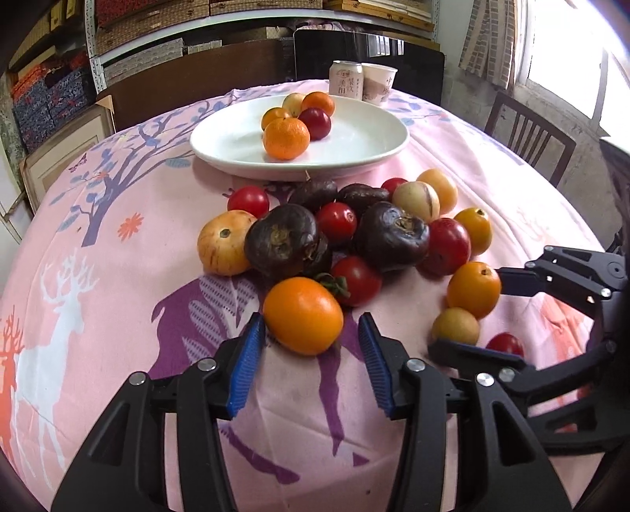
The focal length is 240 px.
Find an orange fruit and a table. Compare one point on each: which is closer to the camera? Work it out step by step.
Orange fruit: pixel (303, 315), depth ≈ 10.6 cm
Table: pixel (118, 276), depth ≈ 14.8 cm
Depths: 10.6 < 14.8
Closer to the camera: orange fruit
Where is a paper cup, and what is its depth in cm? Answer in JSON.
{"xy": [378, 82], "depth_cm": 35.5}
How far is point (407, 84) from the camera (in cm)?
103.5
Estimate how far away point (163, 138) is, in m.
0.321
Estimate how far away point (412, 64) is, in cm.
94.2
